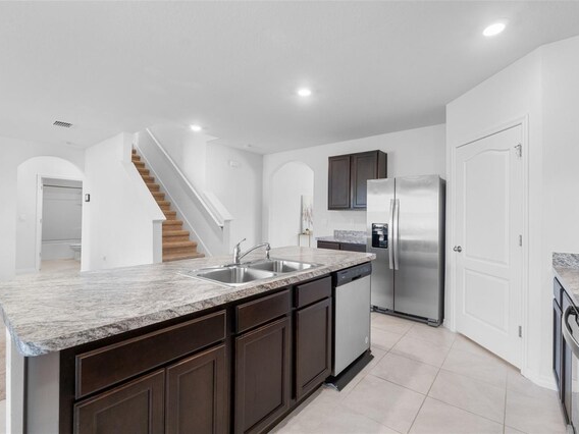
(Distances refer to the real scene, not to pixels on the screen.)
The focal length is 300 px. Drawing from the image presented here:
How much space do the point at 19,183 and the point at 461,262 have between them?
333 inches

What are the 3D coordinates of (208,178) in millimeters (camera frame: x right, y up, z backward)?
(-1476, 701, -5544)

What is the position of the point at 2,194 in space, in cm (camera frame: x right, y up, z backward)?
(-474, 38, -516)

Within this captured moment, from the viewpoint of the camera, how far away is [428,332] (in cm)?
324

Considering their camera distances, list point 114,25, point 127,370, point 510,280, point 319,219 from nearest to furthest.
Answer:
point 127,370, point 114,25, point 510,280, point 319,219

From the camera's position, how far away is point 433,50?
226 centimetres

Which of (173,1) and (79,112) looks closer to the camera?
(173,1)

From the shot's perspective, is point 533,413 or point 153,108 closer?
point 533,413

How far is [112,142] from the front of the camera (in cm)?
499

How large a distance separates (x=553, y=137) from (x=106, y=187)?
580 centimetres

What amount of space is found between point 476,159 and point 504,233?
79cm

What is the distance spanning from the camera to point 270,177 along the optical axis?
6381mm

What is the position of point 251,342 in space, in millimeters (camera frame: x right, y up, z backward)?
(-199, -668, -1588)

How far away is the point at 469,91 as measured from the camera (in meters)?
2.94

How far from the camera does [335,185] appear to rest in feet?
15.7

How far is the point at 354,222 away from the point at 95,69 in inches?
154

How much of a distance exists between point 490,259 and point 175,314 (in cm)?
276

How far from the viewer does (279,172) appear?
6857mm

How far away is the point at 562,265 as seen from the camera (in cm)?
212

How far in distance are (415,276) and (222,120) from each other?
3224 mm

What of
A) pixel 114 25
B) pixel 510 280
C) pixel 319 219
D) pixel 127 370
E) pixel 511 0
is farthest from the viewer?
pixel 319 219

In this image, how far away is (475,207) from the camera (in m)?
2.88

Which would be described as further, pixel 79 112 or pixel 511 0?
pixel 79 112
